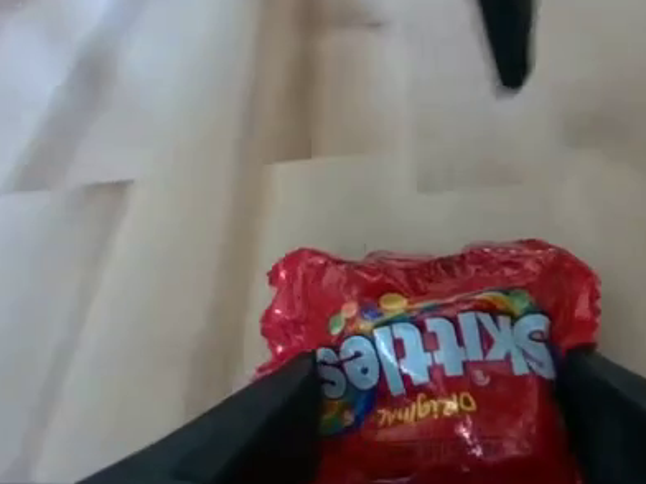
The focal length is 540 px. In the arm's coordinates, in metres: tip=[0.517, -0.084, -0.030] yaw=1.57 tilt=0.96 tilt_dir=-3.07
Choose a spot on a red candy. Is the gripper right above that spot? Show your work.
Red candy: pixel (432, 392)
Going straight down, the gripper lands at: (444, 375)
Offset right in the image ~ -0.003 m
Offset up in the image ~ -0.006 m
Image right, in the arm's axes = (cos(yaw), sin(yaw)) = (cos(1.57), sin(1.57)) = (0.001, 1.000)
Image up, in the arm's axes = (-sin(yaw), cos(yaw)) = (-1.000, 0.001)
Move = offset right * image right + offset up * image up = -0.003 * (0.001, 1.000) + (-0.006) * (-1.000, 0.001) = (0.006, -0.003) m
Goal = tip + move = (0.517, -0.084) + (0.006, -0.003) = (0.523, -0.087) m
Distance to move = sqrt(0.006**2 + (-0.003)**2) = 0.007 m
Lined up (within 0.02 m)? 0.007 < 0.02, so yes
